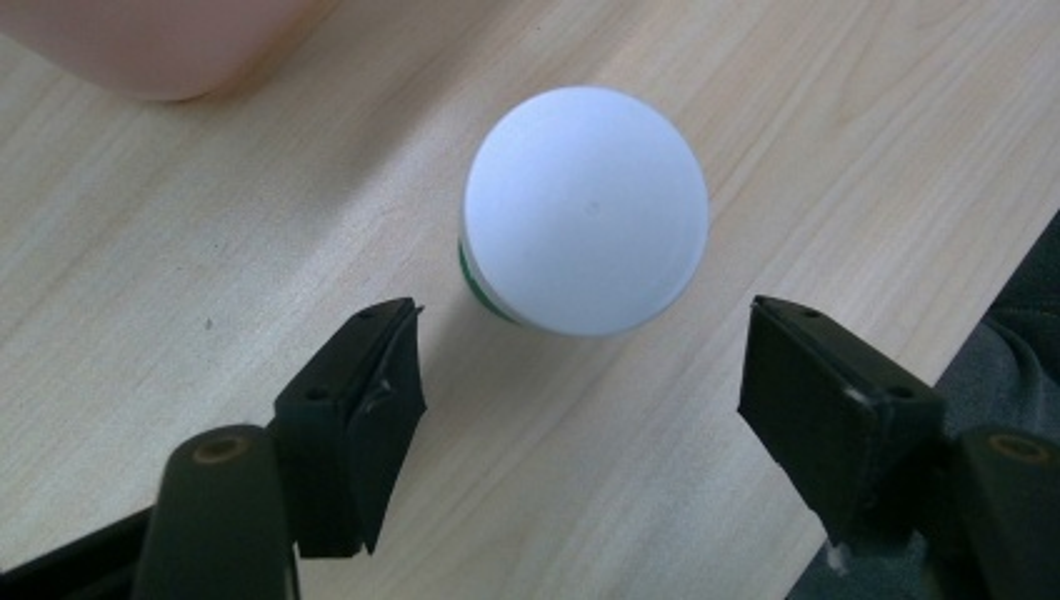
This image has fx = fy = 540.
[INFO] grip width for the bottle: 1.6 inches
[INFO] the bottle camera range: 3.3 inches
